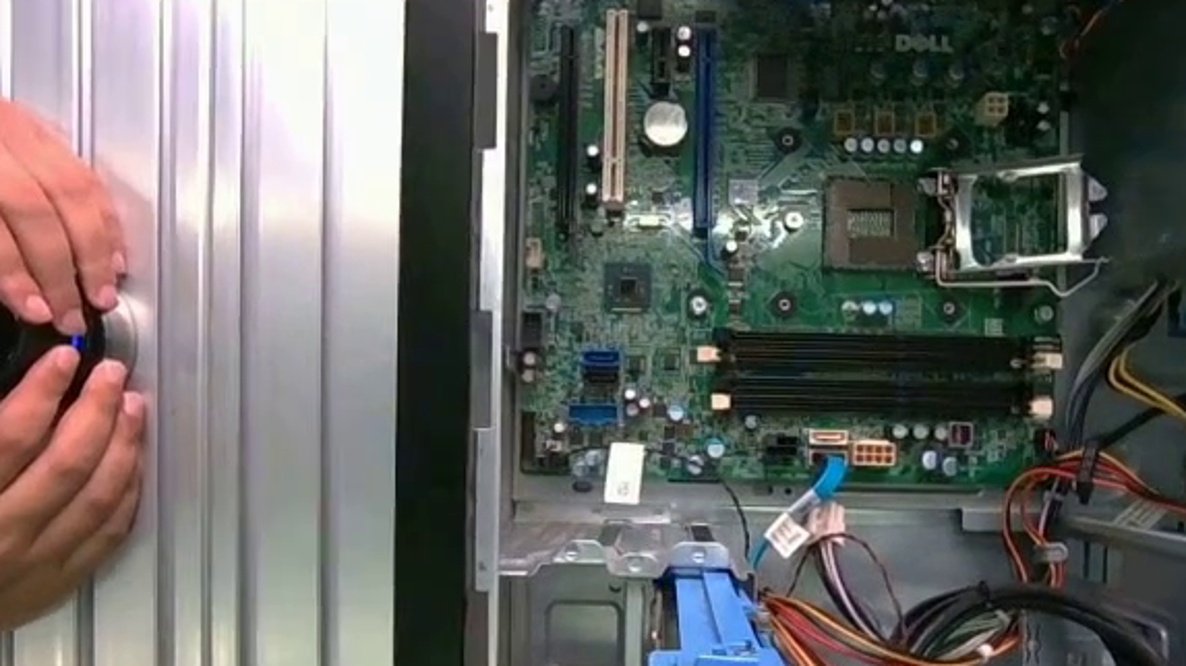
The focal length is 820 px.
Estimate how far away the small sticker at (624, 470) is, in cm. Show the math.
Actual span ~ 2.3 cm
Endpoints: (621, 502), (627, 443)
Apparent span = sqrt((627 - 621)**2 + (502 - 443)**2) = 59 px
Depth = focal length * actual span / apparent span = 820 * 2.3 / 59 = 32.0 cm
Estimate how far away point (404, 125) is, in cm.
21.5
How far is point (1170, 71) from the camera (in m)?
0.302
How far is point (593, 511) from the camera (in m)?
0.373
